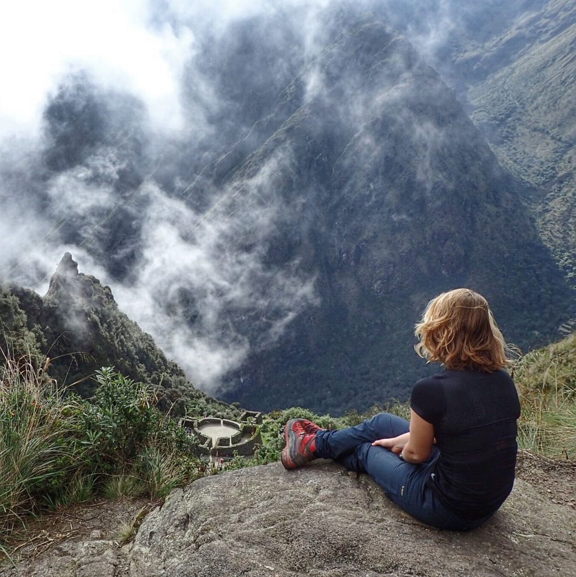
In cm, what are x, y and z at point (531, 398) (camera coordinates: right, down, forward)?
(360, 161, 666)

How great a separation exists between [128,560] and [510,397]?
9.44 feet

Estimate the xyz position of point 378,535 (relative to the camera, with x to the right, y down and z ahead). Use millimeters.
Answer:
(618, 1692, 3092)

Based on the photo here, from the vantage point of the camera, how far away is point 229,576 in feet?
9.01

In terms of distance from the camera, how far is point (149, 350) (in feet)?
198

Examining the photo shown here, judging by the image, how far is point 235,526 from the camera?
10.7ft

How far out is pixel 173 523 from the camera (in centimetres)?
346

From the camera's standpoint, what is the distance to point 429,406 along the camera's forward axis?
9.89ft

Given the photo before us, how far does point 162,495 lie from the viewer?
413 cm

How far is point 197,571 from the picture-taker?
2822mm

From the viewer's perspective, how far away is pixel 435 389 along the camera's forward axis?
3.02 m

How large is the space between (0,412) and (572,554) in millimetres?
4480

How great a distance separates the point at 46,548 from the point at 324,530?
1.99 meters

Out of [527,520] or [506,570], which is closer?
[506,570]

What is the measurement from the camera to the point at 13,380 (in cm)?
439

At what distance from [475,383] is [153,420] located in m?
3.10

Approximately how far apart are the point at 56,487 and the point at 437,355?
3.29 m

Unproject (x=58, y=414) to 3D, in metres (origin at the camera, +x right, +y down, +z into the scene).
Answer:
(-2.13, 1.17, 4.20)

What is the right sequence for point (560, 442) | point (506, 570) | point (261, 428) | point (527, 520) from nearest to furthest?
1. point (506, 570)
2. point (527, 520)
3. point (560, 442)
4. point (261, 428)

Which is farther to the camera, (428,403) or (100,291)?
(100,291)

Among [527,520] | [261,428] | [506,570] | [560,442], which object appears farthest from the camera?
[261,428]

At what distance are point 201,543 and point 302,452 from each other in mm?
1224
